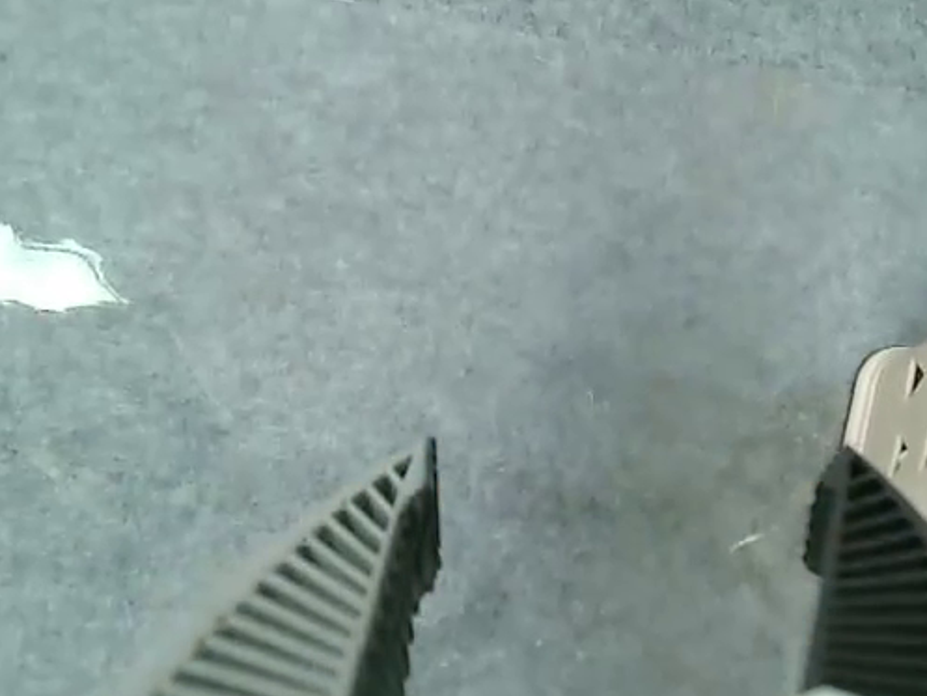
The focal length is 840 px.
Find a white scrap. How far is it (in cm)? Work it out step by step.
Position in the image: (38, 271)
Endpoints: (45, 311), (49, 244)
Size in pixels = √((49 - 45)² + (311 - 244)²) = 67 px
True size ≈ 2.3 cm
Distance = focal length · true size / size in pixels = 840 · 2.3 / 67 = 28.8 cm
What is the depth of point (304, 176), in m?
0.296
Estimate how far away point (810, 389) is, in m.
0.296
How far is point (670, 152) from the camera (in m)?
0.319
